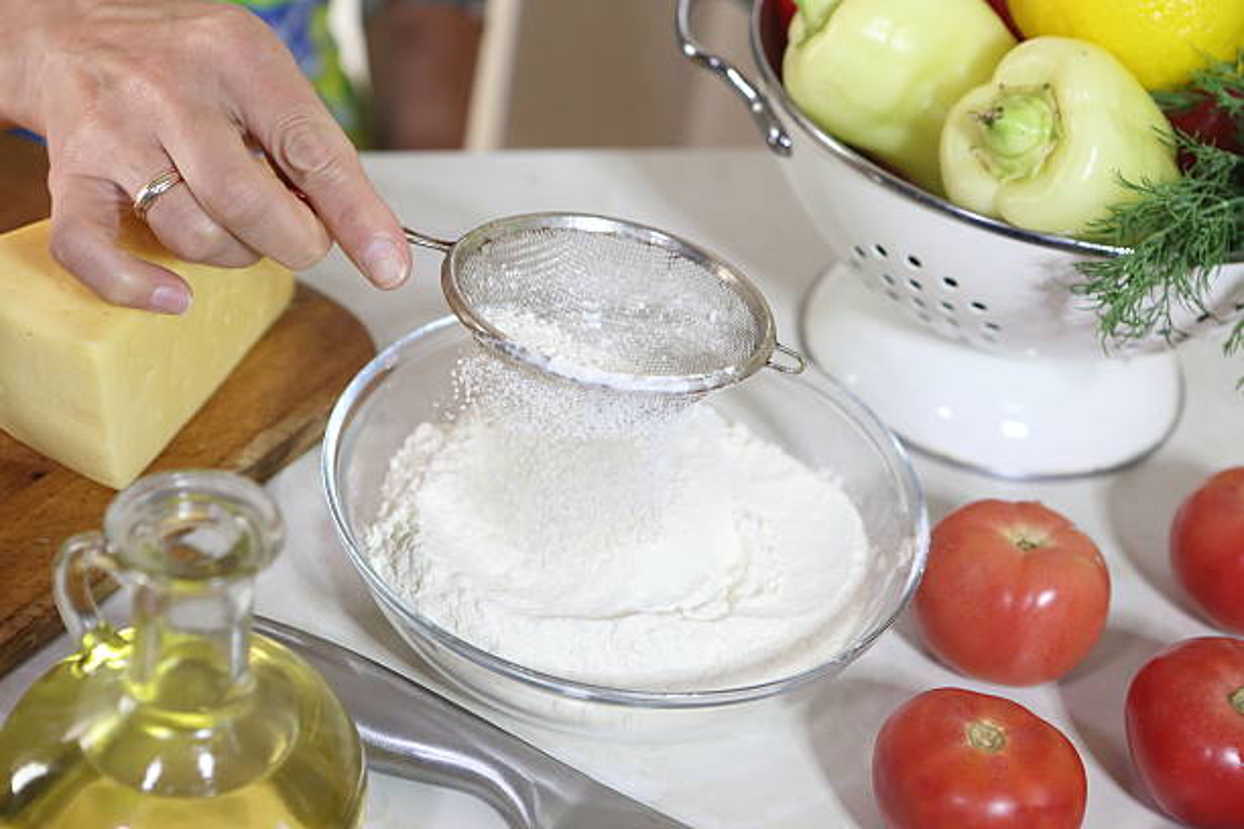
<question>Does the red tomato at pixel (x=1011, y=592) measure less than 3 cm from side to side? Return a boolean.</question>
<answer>false</answer>
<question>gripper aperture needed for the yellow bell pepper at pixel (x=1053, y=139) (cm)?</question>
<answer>~7.7 cm</answer>
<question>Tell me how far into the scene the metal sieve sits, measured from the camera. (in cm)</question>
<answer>~83.4 cm</answer>
